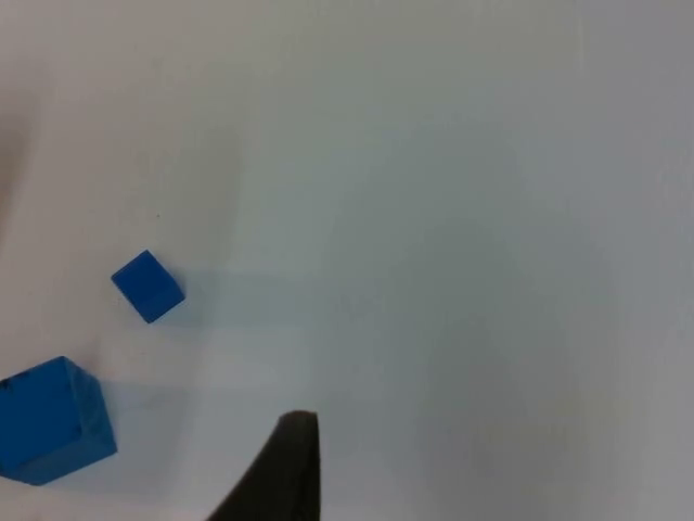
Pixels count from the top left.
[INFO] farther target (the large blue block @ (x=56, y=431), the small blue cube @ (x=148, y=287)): The small blue cube.
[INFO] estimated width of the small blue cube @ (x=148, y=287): 3.8 centimetres.
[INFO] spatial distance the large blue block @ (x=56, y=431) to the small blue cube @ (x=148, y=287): 10.0 centimetres.
